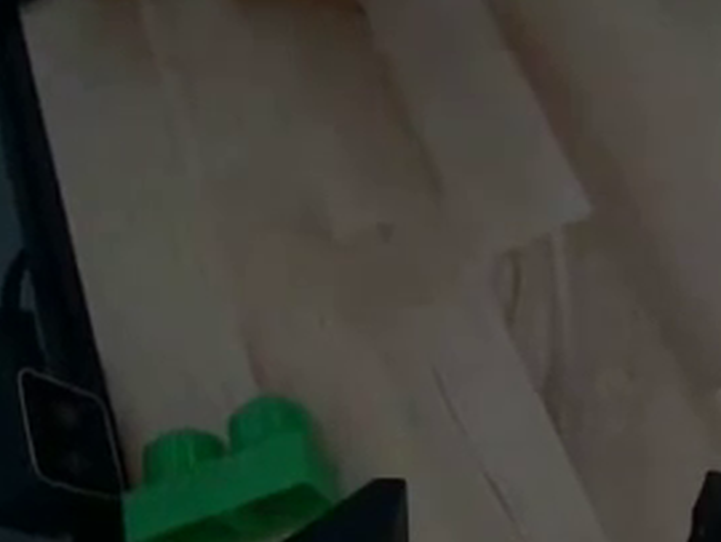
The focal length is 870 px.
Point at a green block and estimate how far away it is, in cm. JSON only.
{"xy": [220, 481], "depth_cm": 27.4}
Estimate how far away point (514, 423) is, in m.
0.293
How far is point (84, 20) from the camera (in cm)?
40.2
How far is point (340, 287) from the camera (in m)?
0.325
